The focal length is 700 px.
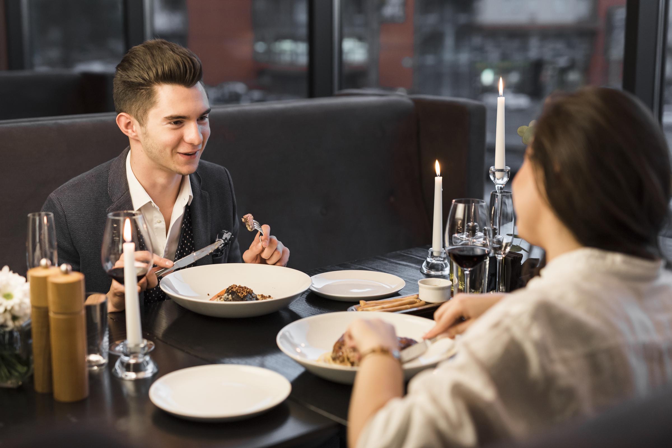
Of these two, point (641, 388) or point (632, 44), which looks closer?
point (641, 388)

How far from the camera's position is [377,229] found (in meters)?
3.24

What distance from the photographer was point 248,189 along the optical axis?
276cm

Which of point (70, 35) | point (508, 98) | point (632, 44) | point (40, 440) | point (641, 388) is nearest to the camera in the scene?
point (641, 388)

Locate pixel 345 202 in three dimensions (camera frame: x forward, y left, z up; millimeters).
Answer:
(3102, -43, 98)

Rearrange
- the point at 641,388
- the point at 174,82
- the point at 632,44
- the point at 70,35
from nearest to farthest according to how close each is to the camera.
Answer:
1. the point at 641,388
2. the point at 174,82
3. the point at 632,44
4. the point at 70,35

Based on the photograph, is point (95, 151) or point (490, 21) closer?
point (95, 151)

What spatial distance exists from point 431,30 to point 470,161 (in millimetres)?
1171

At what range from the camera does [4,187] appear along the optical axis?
2223 millimetres

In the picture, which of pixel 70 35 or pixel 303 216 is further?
pixel 70 35

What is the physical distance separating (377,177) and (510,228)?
5.44ft

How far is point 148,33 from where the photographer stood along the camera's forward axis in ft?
16.0

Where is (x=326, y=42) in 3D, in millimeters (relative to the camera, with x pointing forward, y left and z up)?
(4020, 54, 1047)

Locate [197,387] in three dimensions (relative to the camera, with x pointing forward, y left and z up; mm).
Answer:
(1112, 221, -260)

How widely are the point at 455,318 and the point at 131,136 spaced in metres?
1.12

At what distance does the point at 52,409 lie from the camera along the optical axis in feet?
3.49

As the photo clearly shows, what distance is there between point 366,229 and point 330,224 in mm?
220

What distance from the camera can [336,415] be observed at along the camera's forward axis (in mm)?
1038

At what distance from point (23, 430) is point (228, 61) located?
4.83 meters

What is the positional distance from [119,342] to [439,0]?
10.2 feet

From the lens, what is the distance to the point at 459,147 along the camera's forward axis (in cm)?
312

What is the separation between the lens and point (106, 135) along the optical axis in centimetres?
241

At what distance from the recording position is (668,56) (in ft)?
9.33
